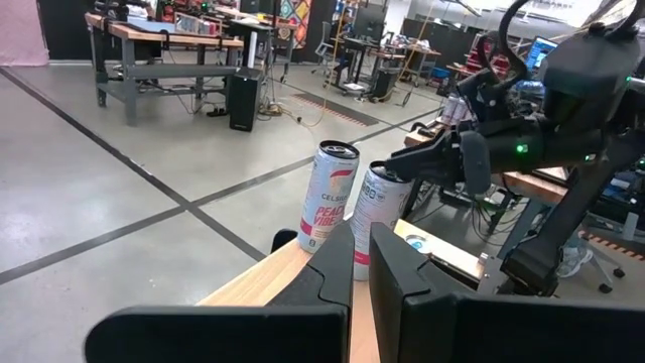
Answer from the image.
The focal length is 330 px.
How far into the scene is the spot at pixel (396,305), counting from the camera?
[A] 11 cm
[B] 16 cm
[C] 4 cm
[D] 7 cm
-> D
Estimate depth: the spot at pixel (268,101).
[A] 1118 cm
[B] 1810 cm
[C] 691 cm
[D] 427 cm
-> D
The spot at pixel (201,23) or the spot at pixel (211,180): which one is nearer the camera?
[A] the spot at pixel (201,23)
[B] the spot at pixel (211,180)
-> B
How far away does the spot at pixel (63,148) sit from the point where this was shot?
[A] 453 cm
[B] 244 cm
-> B
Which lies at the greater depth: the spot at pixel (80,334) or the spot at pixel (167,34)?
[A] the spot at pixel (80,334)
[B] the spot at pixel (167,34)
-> B
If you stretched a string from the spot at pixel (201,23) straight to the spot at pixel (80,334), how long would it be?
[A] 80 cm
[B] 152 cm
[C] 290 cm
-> C
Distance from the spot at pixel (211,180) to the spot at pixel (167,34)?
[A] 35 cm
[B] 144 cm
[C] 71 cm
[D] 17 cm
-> B
